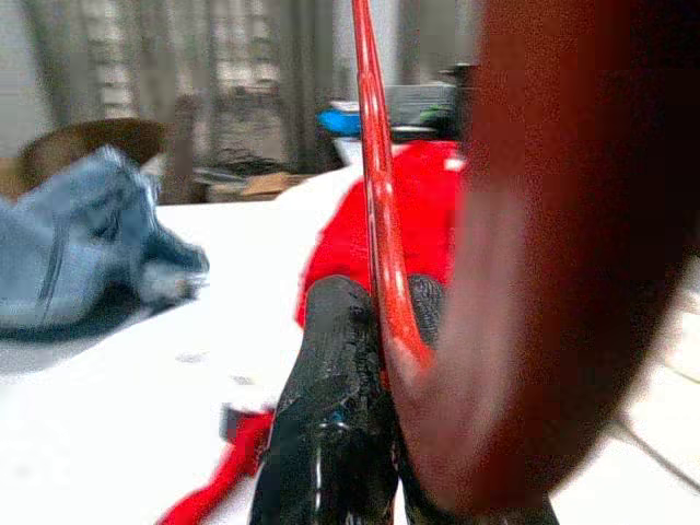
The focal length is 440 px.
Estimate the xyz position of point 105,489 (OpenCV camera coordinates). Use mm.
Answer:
(-138, 127, 246)

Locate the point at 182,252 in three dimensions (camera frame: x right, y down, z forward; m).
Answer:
(-0.156, -0.010, 0.404)

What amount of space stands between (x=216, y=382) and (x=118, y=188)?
20.6cm

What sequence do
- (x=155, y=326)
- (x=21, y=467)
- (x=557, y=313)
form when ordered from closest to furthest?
1. (x=557, y=313)
2. (x=21, y=467)
3. (x=155, y=326)

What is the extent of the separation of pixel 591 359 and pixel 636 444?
1.008 feet

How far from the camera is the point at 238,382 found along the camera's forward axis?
0.911 ft

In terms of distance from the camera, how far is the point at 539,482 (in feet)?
0.198

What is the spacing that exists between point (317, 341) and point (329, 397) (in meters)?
0.011

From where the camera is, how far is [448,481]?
61mm

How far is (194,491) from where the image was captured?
24.0 centimetres

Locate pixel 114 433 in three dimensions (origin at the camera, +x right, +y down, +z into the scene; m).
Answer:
(-0.152, 0.109, 0.281)

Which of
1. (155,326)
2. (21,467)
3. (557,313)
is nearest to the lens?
(557,313)

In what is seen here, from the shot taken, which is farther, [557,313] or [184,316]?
[184,316]

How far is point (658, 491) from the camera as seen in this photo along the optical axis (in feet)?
0.874

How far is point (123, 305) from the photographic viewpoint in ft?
1.348

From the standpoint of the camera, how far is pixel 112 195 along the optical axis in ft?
1.263

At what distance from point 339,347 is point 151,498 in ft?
0.751

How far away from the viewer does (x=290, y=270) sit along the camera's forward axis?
0.367m

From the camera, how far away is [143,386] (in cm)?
31.5

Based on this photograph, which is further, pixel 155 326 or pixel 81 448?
pixel 155 326

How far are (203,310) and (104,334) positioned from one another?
8.7 cm

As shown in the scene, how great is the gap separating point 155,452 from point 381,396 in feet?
0.808
